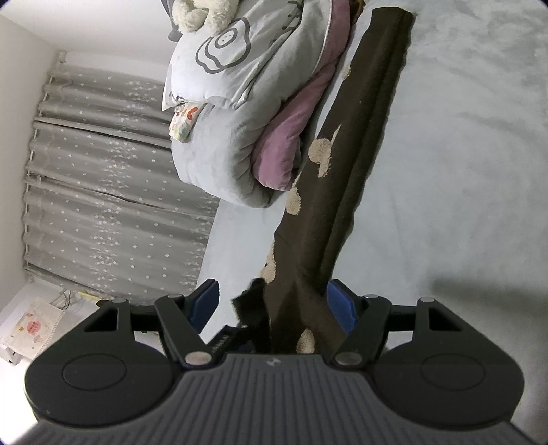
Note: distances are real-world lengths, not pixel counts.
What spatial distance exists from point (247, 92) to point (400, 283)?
38.1 centimetres

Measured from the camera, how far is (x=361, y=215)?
27.4 cm

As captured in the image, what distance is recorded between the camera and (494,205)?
5.04 inches

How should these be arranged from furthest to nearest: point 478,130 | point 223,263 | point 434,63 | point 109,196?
point 109,196 > point 223,263 > point 434,63 > point 478,130

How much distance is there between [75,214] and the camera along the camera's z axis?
2061mm

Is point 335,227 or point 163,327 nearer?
point 163,327

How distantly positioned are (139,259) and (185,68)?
2.356 meters

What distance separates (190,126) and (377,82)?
1.506 feet

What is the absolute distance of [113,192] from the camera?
2118 millimetres

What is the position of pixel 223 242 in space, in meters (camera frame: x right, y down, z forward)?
(-0.221, 0.061, 1.029)

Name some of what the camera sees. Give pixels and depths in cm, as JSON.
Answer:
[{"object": "sweater", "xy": [343, 171], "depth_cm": 28.1}]

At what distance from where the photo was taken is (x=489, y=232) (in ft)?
0.428

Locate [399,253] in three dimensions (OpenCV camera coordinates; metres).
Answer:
(0.110, 0.023, 0.211)

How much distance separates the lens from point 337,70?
39.6 cm

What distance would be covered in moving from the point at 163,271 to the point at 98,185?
1.125m

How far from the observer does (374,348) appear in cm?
6.1

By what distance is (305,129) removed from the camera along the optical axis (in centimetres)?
46.1

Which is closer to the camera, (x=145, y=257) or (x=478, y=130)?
(x=478, y=130)
